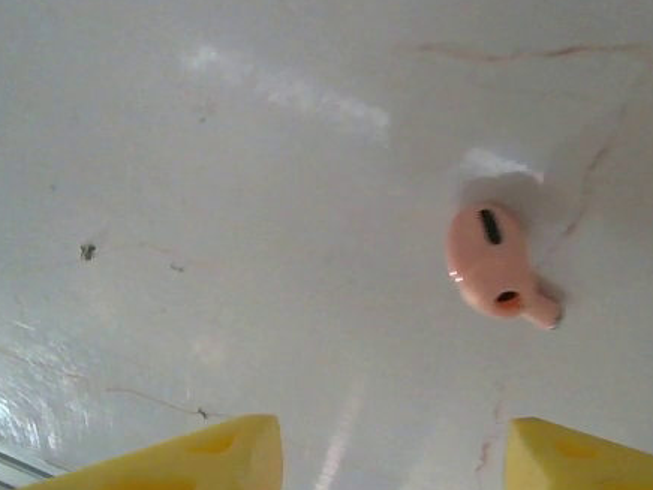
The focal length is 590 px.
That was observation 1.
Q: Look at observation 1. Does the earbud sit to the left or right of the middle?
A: Right
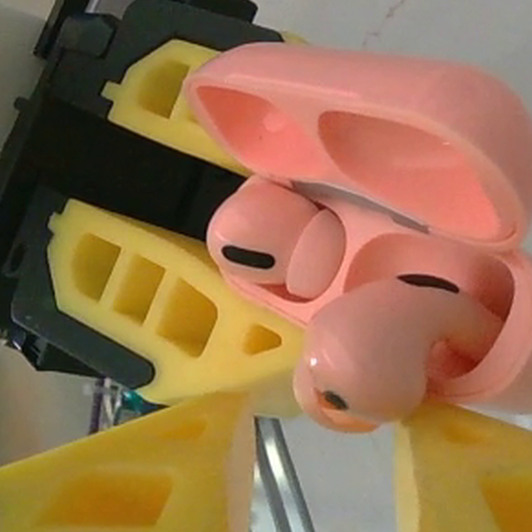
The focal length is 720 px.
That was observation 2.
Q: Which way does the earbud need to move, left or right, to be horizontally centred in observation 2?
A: Left
